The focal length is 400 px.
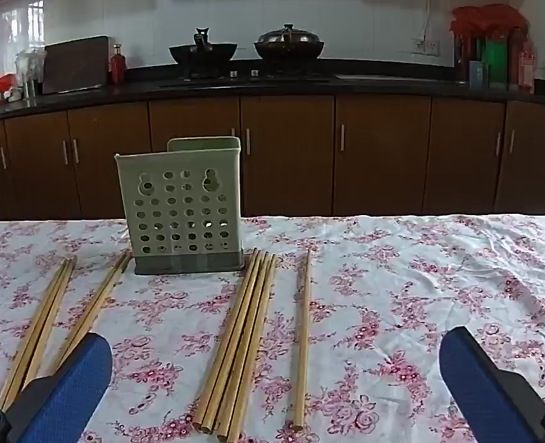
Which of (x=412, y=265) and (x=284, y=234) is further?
(x=284, y=234)

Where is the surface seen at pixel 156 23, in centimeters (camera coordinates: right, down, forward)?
(-64.1, -109.0, 192.1)

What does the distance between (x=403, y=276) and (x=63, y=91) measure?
218.3 cm

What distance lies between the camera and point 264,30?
1950 mm

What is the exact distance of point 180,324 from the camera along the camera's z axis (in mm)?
363

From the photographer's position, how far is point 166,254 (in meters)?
0.45

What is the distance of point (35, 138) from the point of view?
1.57m

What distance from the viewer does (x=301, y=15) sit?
75.68 inches

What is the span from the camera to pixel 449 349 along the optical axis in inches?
4.05

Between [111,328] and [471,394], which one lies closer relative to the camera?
[471,394]

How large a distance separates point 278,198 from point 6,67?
1953 millimetres

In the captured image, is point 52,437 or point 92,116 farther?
point 92,116

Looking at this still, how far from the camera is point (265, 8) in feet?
6.25

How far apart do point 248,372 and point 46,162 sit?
5.632ft

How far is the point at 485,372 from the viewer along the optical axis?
81 millimetres

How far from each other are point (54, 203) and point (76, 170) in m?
0.22

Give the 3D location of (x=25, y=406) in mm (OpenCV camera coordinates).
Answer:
(-56, 41, 69)

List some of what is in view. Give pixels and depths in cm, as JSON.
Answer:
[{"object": "table", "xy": [533, 305], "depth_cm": 35.4}]
